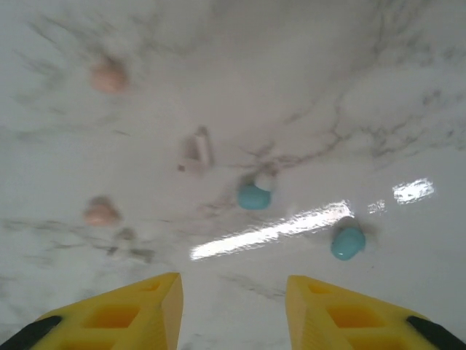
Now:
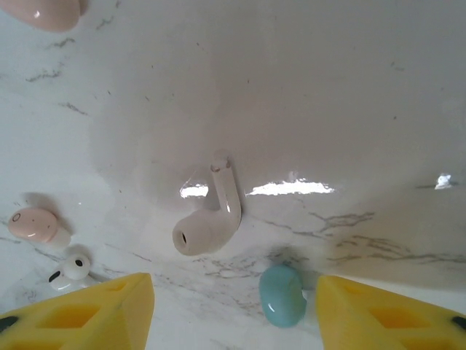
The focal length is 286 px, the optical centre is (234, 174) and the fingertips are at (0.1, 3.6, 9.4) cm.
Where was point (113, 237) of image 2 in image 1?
[145, 212]
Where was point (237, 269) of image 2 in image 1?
[223, 205]
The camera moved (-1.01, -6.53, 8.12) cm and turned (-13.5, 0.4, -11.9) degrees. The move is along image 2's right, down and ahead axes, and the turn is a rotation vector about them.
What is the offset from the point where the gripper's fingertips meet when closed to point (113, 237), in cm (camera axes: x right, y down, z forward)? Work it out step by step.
In image 1: (145, 212)
Lens distortion: small
With the camera's turn undone = (145, 212) rotated by (13.5, -0.4, 11.9) degrees = (143, 125)
Disparity in y = 125 - 237 = -112 px
Pixels from centre = 125 - 174 = -49 px
Depth = (focal length * move down - pixels from centre * move ahead) / disparity = (286 * (-6.53) - (-49) * 8.12) / (-112) = (-1867.58 - (-397.88)) / (-112) = -1469.7 / (-112) = 13.1 cm
Right of the camera = (x - centre x) * depth / focal length = (113 - 234) * 13.1 / 286 = -5.5 cm
Down from the camera = (y - centre y) * depth / focal length = (237 - 174) * 13.1 / 286 = 2.9 cm
From the fingertips = (right, down, depth) - fingertips = (-5.5, 2.9, 13.1) - (0.1, 3.6, 9.4) = (-5.6, -0.7, 3.7) cm
Between the fingers? no
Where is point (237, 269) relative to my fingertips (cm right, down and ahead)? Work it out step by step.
In image 1: (223, 205)
Lens distortion: small
With the camera's turn undone = (223, 205) rotated by (13.5, -0.4, 11.9) degrees = (222, 135)
Disparity in y = 135 - 269 = -134 px
Pixels from centre = 135 - 174 = -39 px
Depth = (focal length * move down - pixels from centre * move ahead) / disparity = (286 * (-6.53) - (-39) * 8.12) / (-134) = (-1867.58 - (-316.68)) / (-134) = -1550.9 / (-134) = 11.6 cm
Right of the camera = (x - centre x) * depth / focal length = (237 - 234) * 11.6 / 286 = 0.1 cm
Down from the camera = (y - centre y) * depth / focal length = (269 - 174) * 11.6 / 286 = 3.9 cm
From the fingertips = (right, down, depth) - fingertips = (0.1, 3.9, 11.6) - (0.1, 3.6, 9.4) = (0.0, 0.3, 2.2) cm
Between the fingers? no
